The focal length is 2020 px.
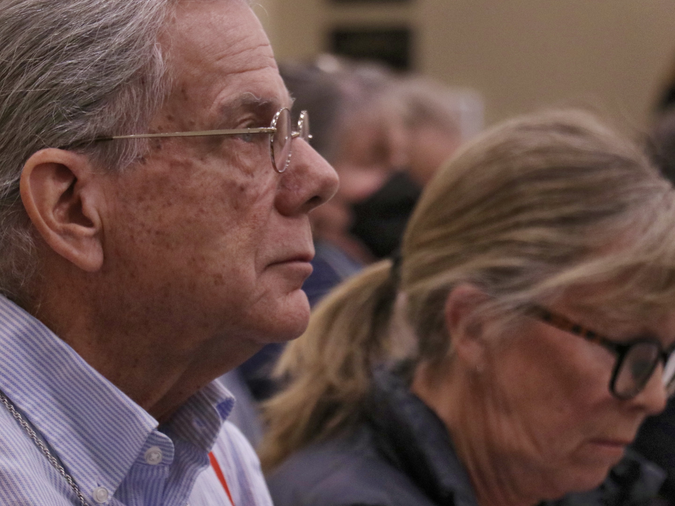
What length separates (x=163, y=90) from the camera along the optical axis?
85.6 inches

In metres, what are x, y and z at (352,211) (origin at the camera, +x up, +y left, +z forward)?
(0.14, -0.05, 7.06)

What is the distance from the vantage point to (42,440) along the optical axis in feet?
6.80

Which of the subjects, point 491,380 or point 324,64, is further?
point 324,64

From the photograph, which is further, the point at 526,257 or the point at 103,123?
the point at 526,257

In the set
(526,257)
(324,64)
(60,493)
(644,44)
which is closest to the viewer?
(60,493)

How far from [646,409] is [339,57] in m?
10.3

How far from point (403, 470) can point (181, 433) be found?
1027 mm

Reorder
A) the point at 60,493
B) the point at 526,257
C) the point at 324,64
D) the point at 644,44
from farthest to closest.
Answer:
the point at 644,44 > the point at 324,64 > the point at 526,257 > the point at 60,493

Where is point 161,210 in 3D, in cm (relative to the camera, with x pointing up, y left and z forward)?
(5, 19, 217)

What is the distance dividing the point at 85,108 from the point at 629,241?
148 centimetres

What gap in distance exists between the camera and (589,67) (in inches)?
527

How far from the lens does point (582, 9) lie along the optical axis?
43.7 feet

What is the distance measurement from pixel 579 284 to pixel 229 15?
1266mm

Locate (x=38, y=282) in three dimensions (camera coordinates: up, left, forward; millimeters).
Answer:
(-32, 324, 2192)

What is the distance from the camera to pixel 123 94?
2148mm

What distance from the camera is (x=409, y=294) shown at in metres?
3.67

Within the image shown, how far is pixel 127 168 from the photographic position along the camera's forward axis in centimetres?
216

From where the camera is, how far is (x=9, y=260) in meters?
2.19

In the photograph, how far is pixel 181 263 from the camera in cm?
218

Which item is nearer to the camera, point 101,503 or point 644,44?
point 101,503

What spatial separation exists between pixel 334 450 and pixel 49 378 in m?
1.43

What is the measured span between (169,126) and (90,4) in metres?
0.16
